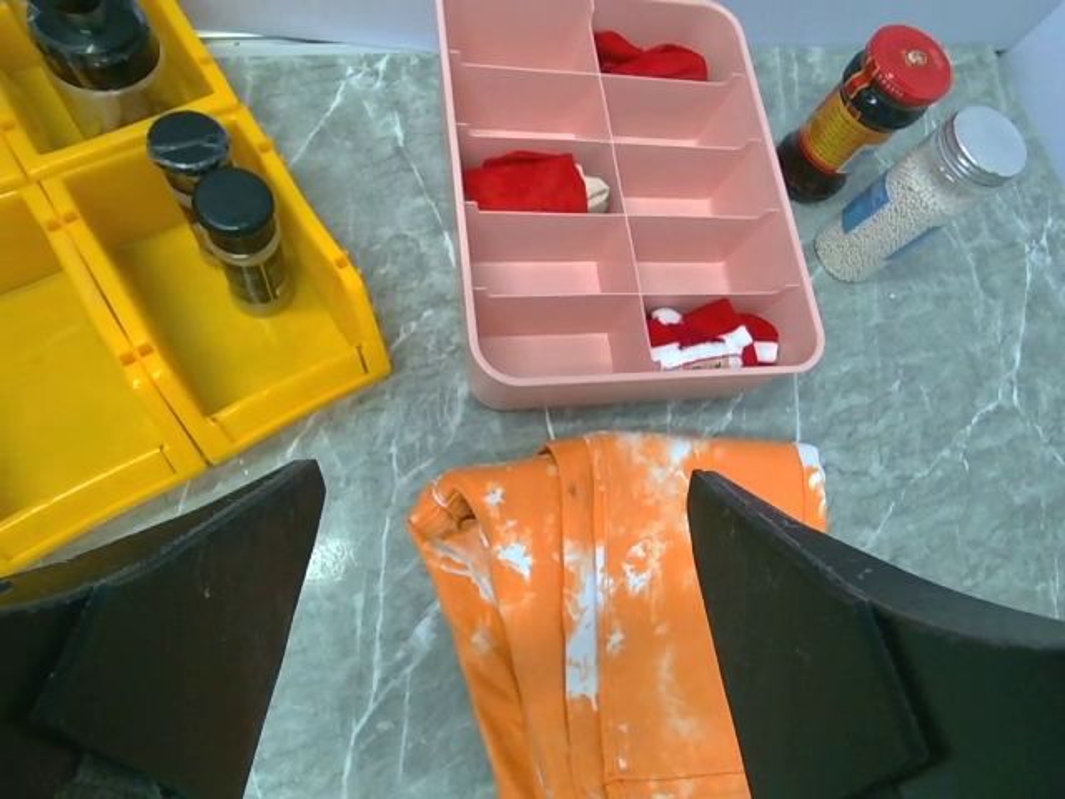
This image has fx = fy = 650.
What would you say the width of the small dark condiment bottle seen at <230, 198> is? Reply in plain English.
1.5 in wide.
